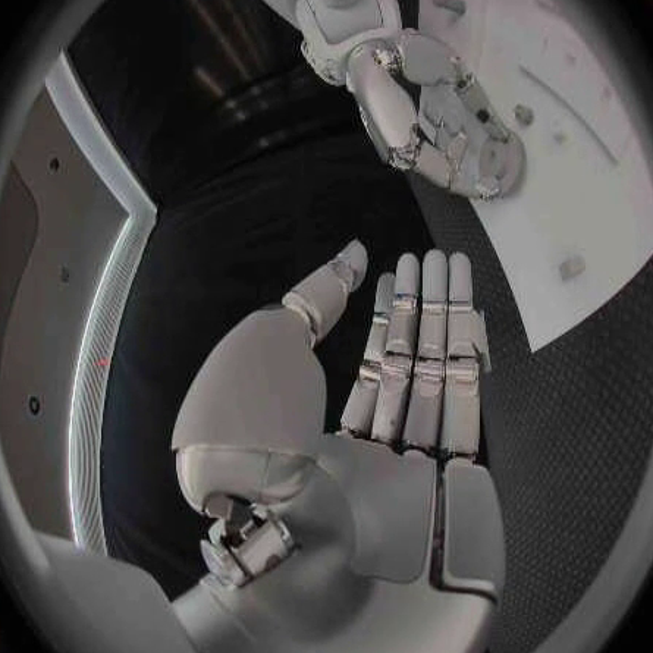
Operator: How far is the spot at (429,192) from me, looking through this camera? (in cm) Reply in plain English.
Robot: From where the picture was taken, the spot at (429,192) is about 37.9 cm away.
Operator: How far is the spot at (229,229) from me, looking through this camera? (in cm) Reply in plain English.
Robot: From where the picture was taken, the spot at (229,229) is about 96.1 cm away.
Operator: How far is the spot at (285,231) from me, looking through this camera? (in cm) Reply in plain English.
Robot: From where the picture was taken, the spot at (285,231) is about 87.2 cm away.
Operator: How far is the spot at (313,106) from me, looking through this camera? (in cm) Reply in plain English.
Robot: From where the picture was taken, the spot at (313,106) is about 97.1 cm away.
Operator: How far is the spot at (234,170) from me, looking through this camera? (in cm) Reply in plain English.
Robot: From where the picture was taken, the spot at (234,170) is about 120.7 cm away.
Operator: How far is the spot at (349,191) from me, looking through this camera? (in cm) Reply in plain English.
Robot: From where the picture was taken, the spot at (349,191) is about 89.9 cm away.
